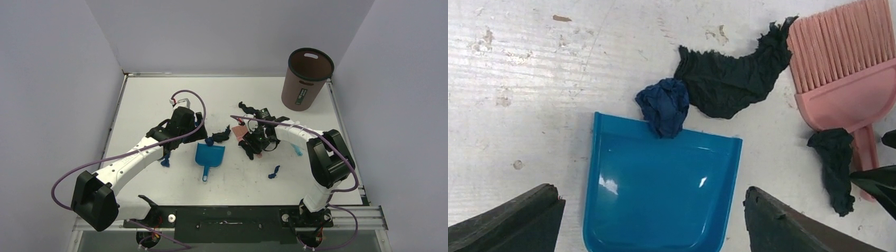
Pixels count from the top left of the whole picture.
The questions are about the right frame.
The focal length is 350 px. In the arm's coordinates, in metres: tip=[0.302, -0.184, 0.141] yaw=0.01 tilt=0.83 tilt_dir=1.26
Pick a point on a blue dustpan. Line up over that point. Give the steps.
Blue dustpan: at (657, 196)
Going straight down, the gripper lands at: (604, 156)
Gap right in the image ≈ 0.044 m
Gap up in the image ≈ -0.035 m
Image right, in the arm's axes = (cos(yaw), sin(yaw)) = (cos(0.01), sin(0.01)) = (1.000, 0.010)
Image up, in the arm's axes = (-sin(yaw), cos(yaw)) = (-0.010, 1.000)
Move = gap right * image right + gap up * image up = 0.044 * (1.000, 0.010) + (-0.035) * (-0.010, 1.000) = (0.044, -0.035) m
Target = tip + move = (0.302, -0.184) + (0.044, -0.035) = (0.346, -0.219) m
Length of the move = sqrt(0.044^2 + (-0.035)^2) = 0.056 m
Already lined up (within 0.02 m)? 0.056 >= 0.02, so no
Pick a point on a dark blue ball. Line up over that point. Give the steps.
Dark blue ball: at (663, 106)
Going straight down, the gripper lands at: (604, 156)
Gap right in the image ≈ 0.041 m
Gap up in the image ≈ 0.039 m
Image right, in the arm's axes = (cos(yaw), sin(yaw)) = (cos(0.01), sin(0.01)) = (1.000, 0.010)
Image up, in the arm's axes = (-sin(yaw), cos(yaw)) = (-0.010, 1.000)
Move = gap right * image right + gap up * image up = 0.041 * (1.000, 0.010) + 0.039 * (-0.010, 1.000) = (0.041, 0.039) m
Target = tip + move = (0.302, -0.184) + (0.041, 0.039) = (0.343, -0.145) m
Length of the move = sqrt(0.041^2 + 0.039^2) = 0.057 m
Already lined up (within 0.02 m)? 0.057 >= 0.02, so no
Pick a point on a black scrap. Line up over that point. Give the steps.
Black scrap: at (730, 75)
Going straight down, the gripper lands at: (604, 156)
Gap right in the image ≈ 0.093 m
Gap up in the image ≈ 0.062 m
Image right, in the arm's axes = (cos(yaw), sin(yaw)) = (cos(0.01), sin(0.01)) = (1.000, 0.010)
Image up, in the arm's axes = (-sin(yaw), cos(yaw)) = (-0.010, 1.000)
Move = gap right * image right + gap up * image up = 0.093 * (1.000, 0.010) + 0.062 * (-0.010, 1.000) = (0.092, 0.063) m
Target = tip + move = (0.302, -0.184) + (0.092, 0.063) = (0.394, -0.121) m
Length of the move = sqrt(0.092^2 + 0.063^2) = 0.112 m
Already lined up (within 0.02 m)? 0.112 >= 0.02, so no
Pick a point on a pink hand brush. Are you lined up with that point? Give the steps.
Pink hand brush: at (847, 59)
Going straight down, the gripper lands at: (604, 156)
Gap right in the image ≈ 0.229 m
Gap up in the image ≈ 0.084 m
Image right, in the arm's axes = (cos(yaw), sin(yaw)) = (cos(0.01), sin(0.01)) = (1.000, 0.010)
Image up, in the arm's axes = (-sin(yaw), cos(yaw)) = (-0.010, 1.000)
Move = gap right * image right + gap up * image up = 0.229 * (1.000, 0.010) + 0.084 * (-0.010, 1.000) = (0.228, 0.086) m
Target = tip + move = (0.302, -0.184) + (0.228, 0.086) = (0.530, -0.098) m
Length of the move = sqrt(0.228^2 + 0.086^2) = 0.244 m
Lined up (within 0.02 m)? 0.244 >= 0.02, so no
